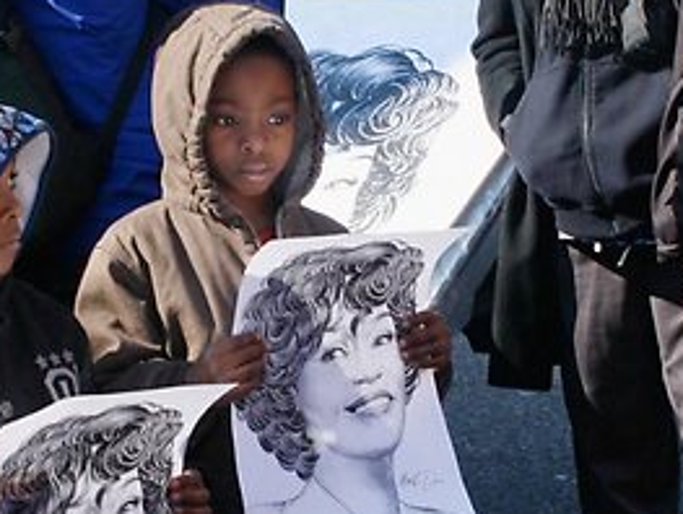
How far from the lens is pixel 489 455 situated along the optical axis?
17.7 feet

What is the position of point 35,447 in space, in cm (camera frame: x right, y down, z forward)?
(-35, 22, 198)

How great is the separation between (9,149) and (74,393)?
1.09 ft

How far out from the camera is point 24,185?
7.72ft

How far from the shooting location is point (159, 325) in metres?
2.57

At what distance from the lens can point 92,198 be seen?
2792mm

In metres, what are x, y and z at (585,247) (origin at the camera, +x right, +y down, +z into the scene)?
(0.54, -0.02, 3.94)

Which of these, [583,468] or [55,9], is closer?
[55,9]

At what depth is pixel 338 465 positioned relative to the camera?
255 cm

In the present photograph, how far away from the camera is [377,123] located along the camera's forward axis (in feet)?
14.2

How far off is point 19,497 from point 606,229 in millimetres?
2073

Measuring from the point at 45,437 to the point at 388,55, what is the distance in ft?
8.62

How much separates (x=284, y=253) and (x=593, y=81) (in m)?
1.64

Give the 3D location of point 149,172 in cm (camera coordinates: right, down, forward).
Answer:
(-31, -13, 279)

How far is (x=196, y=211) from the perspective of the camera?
2604 millimetres

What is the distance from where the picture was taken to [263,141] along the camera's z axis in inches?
104

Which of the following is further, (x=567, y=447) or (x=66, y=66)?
(x=567, y=447)

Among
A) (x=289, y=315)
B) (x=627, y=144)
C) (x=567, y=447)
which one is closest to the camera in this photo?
(x=289, y=315)

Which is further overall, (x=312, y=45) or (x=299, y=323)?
(x=312, y=45)

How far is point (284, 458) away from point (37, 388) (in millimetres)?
409

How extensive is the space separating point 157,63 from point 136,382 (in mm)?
512

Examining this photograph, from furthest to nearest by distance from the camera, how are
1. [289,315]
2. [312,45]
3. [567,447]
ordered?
1. [567,447]
2. [312,45]
3. [289,315]

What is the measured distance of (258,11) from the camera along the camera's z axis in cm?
261
